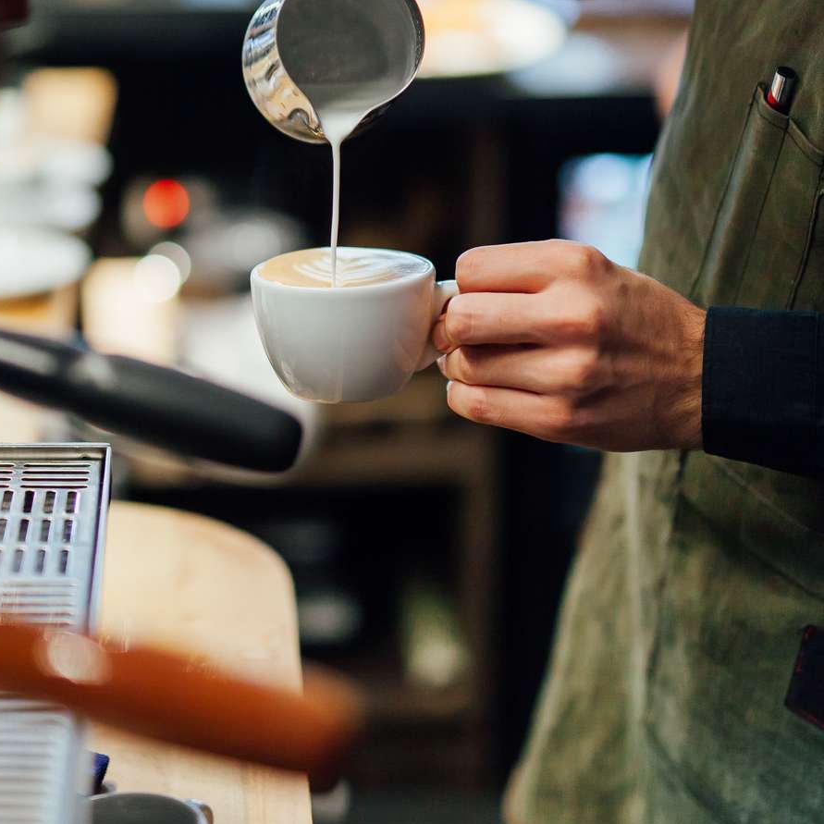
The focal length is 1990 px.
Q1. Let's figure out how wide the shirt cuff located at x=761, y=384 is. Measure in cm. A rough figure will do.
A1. 8cm

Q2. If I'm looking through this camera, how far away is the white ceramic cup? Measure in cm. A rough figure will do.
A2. 99cm

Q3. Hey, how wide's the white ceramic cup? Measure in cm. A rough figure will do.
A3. 10cm

